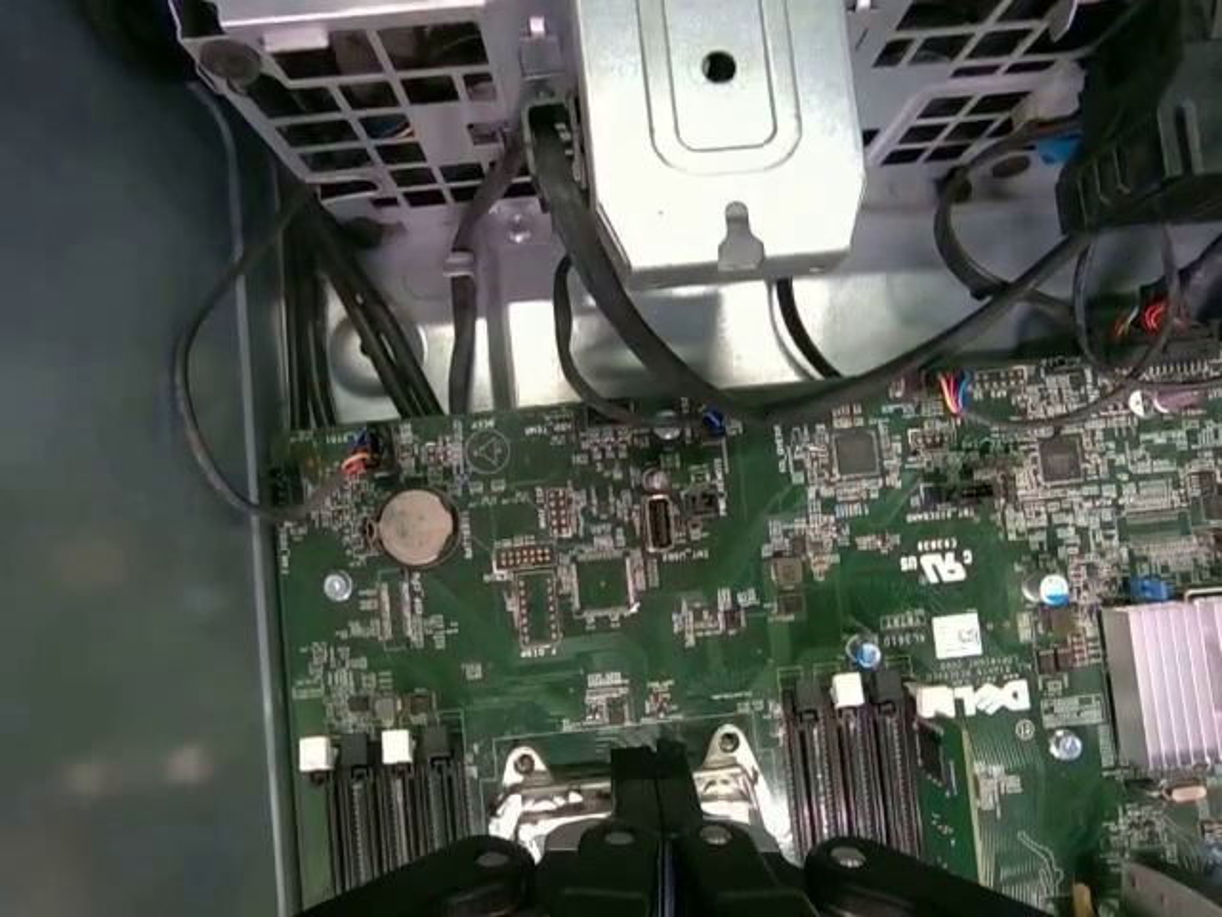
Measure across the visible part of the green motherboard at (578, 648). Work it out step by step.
Real size ≈ 22.6 cm
Edge pixels: (285, 648), (1104, 648)
Size in the image = 1104 − 285 = 819 px
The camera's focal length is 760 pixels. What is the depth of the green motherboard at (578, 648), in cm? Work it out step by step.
Depth = focal length × real size ÷ size in the image = 760 × 22.6 ÷ 819 = 21.0 cm
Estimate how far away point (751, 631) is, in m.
0.208
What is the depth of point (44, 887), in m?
0.118
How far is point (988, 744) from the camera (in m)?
0.207
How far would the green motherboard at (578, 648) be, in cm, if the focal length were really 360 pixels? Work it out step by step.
Depth = focal length × real size ÷ size in the image = 360 × 22.6 ÷ 819 = 9.9 cm
